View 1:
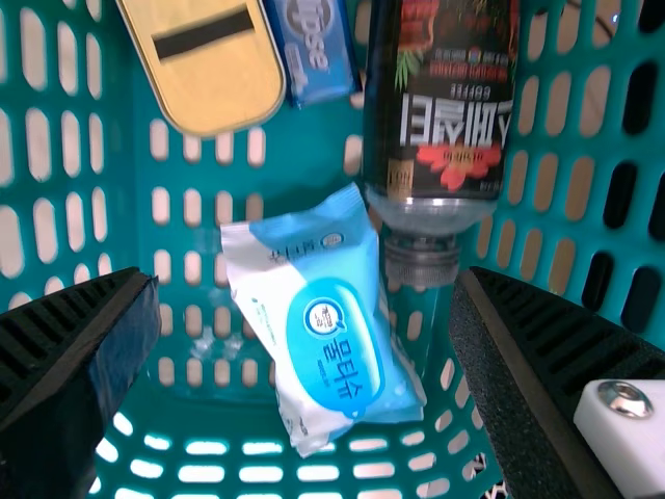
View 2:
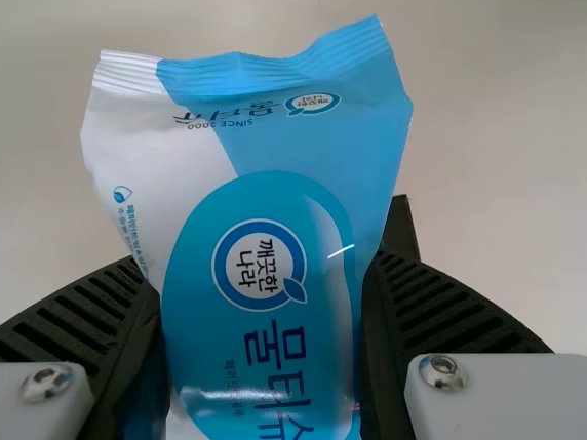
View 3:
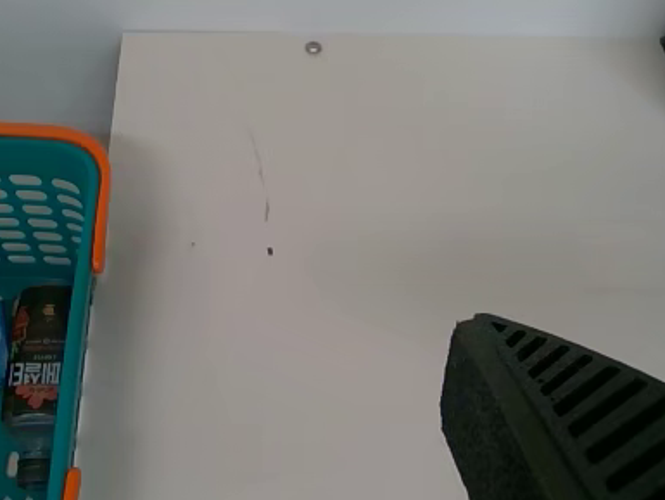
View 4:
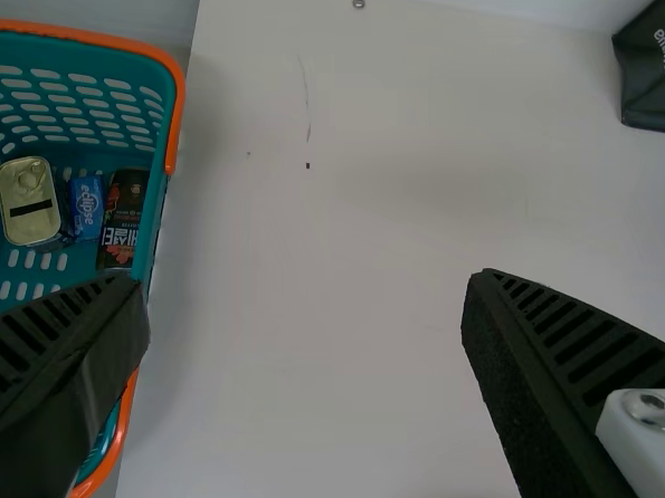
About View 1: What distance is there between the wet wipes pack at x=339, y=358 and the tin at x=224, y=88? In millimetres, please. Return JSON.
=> {"value_mm": 140}
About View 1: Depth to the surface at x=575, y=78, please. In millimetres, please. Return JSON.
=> {"value_mm": 162}
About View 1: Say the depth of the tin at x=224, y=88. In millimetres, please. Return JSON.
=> {"value_mm": 175}
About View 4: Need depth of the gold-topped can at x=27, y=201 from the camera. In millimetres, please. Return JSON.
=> {"value_mm": 472}
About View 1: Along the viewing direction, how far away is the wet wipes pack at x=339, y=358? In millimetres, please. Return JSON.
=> {"value_mm": 209}
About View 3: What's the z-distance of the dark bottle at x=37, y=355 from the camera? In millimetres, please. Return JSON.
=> {"value_mm": 511}
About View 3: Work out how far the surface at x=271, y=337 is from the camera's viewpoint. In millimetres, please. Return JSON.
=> {"value_mm": 471}
